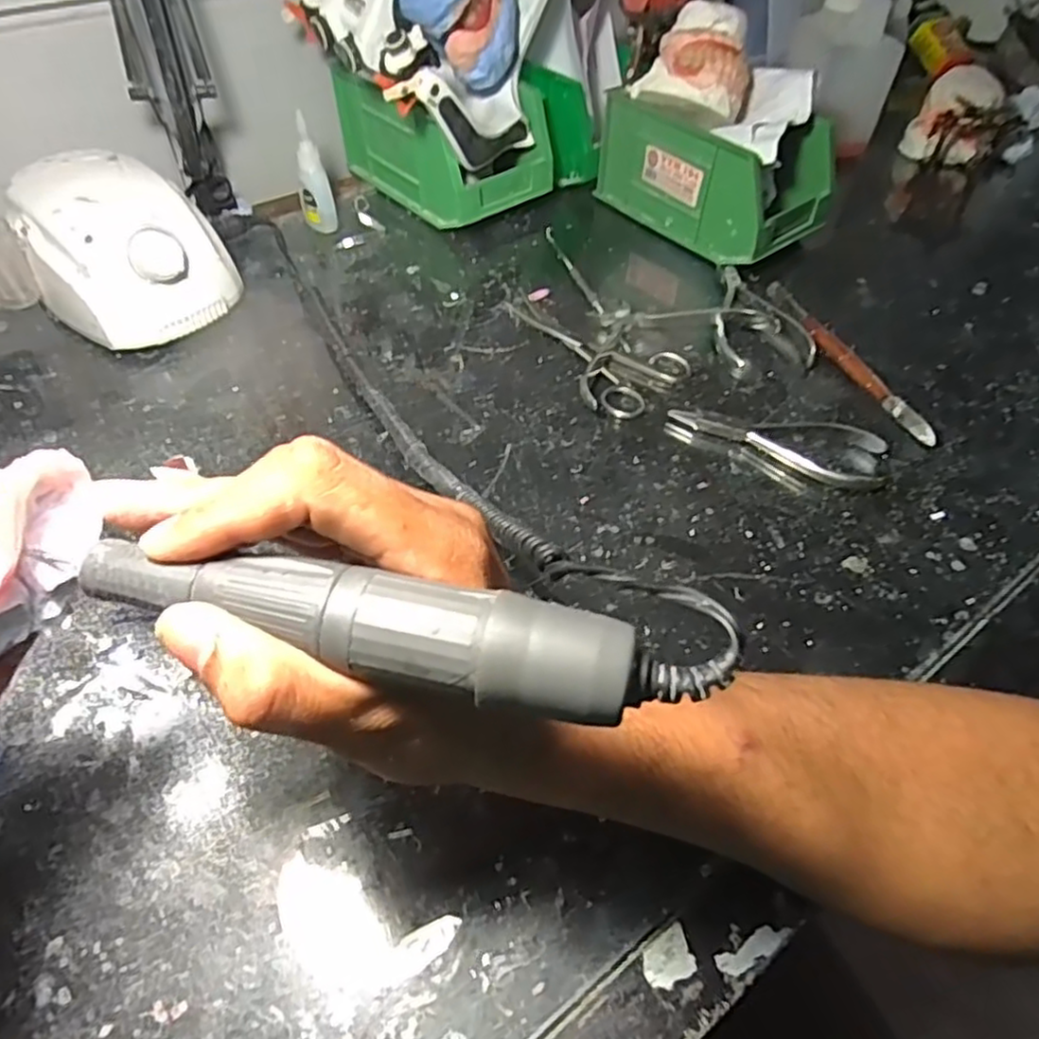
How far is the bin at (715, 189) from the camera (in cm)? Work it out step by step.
Edges: (599, 164), (832, 196)
Actual size across the view ≈ 19.3 cm
Size in the image = √((832 - 599)² + (196 - 164)²) = 235 px
Focal length ≈ 700 px
Depth = focal length × actual size / size in the image = 700 × 19.3 / 235 = 57.5 cm
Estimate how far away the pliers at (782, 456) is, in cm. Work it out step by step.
Edges: (666, 431), (887, 451)
Actual size across the view ≈ 13.6 cm
Size in the image = √((887 - 666)² + (451 - 431)²) = 222 px
Depth = focal length × actual size / size in the image = 700 × 13.6 / 222 = 42.9 cm
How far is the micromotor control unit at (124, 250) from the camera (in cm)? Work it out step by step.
Edges: (78, 149), (168, 343)
Actual size across the view ≈ 14.5 cm
Size in the image = √((168 - 78)² + (343 - 149)²) = 214 px
Depth = focal length × actual size / size in the image = 700 × 14.5 / 214 = 47.4 cm
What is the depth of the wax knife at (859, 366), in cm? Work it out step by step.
Edges: (768, 286), (936, 445)
Actual size across the view ≈ 15.8 cm
Size in the image = √((936 - 768)² + (445 - 286)²) = 231 px
Depth = focal length × actual size / size in the image = 700 × 15.8 / 231 = 47.9 cm
